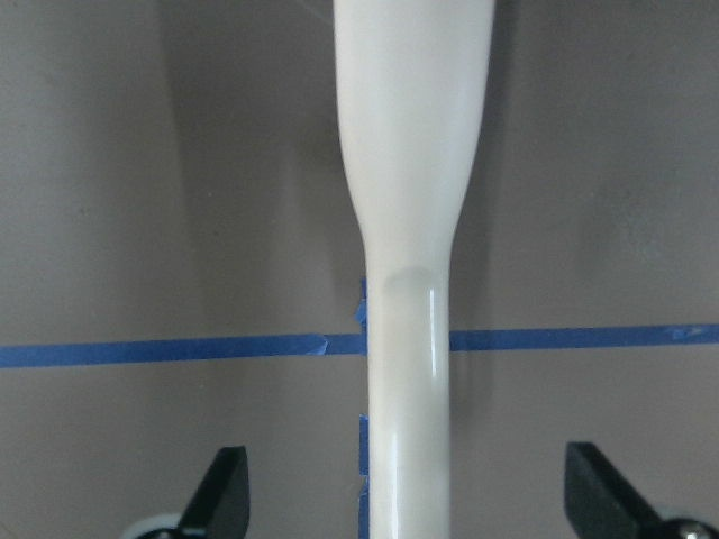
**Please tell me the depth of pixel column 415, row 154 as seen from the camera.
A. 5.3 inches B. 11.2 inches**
A

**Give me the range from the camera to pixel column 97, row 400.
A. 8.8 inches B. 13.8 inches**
A

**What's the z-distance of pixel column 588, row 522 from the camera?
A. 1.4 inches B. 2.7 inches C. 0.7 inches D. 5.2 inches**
D

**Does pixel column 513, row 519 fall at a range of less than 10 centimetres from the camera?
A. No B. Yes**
A

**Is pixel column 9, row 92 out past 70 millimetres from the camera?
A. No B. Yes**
B

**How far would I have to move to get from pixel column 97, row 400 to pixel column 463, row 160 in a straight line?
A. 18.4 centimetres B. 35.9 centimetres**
A

